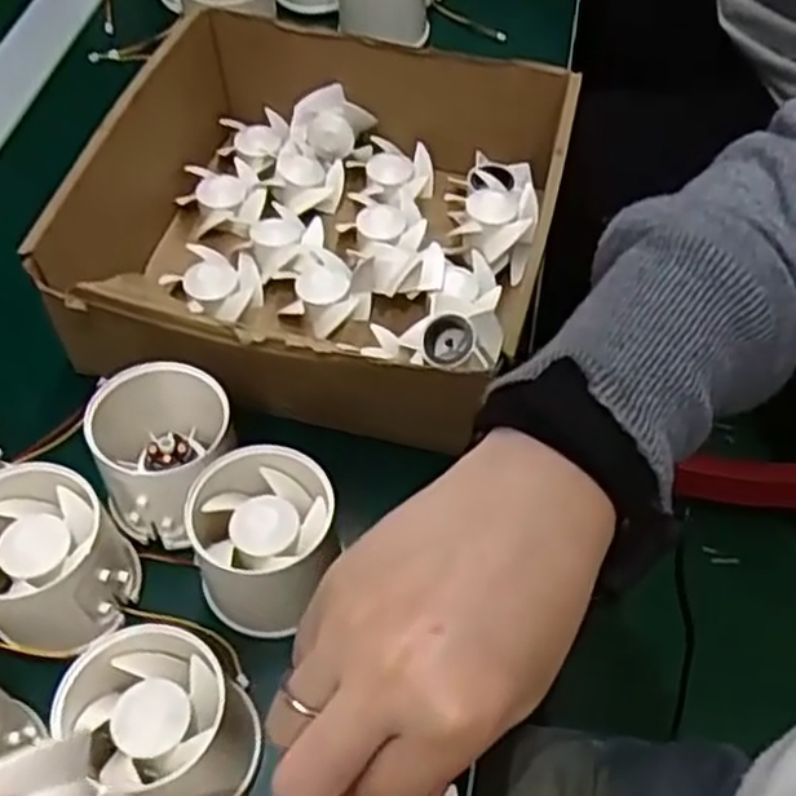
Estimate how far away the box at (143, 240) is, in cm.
41.9
